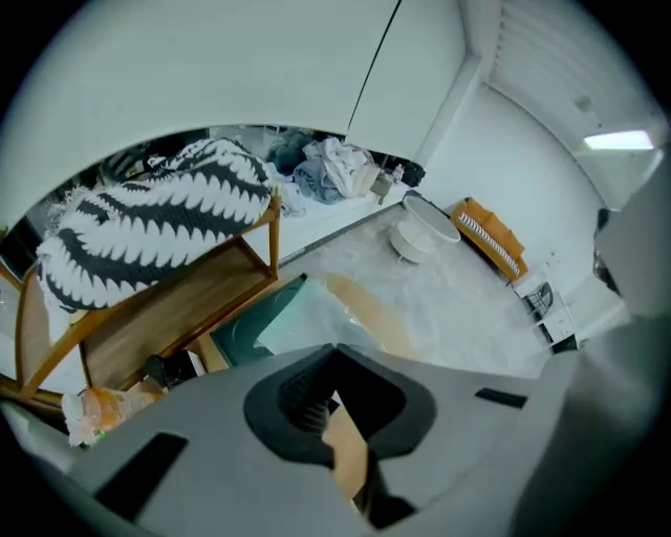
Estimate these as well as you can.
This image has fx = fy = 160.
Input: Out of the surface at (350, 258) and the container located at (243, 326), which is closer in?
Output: container located at (243, 326)
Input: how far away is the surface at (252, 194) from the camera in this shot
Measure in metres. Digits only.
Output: 0.21
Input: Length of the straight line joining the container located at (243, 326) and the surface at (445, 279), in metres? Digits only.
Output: 1.92
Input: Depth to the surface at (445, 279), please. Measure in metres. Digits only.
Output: 1.57
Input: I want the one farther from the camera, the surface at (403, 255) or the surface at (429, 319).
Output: surface at (403, 255)
